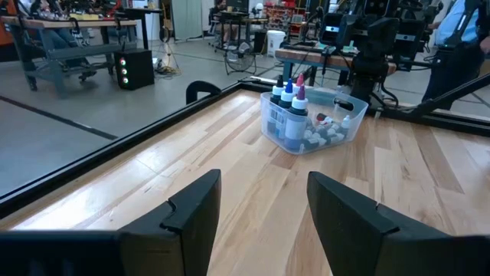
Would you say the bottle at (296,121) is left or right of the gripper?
right

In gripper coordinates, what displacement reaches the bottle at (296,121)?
Right 7.8 centimetres, down 6.5 centimetres, forward 33.3 centimetres.

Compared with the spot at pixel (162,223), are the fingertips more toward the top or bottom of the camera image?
Top.

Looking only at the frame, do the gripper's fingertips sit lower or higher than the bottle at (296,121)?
Lower.

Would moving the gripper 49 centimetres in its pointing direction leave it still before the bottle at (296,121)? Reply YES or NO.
NO.

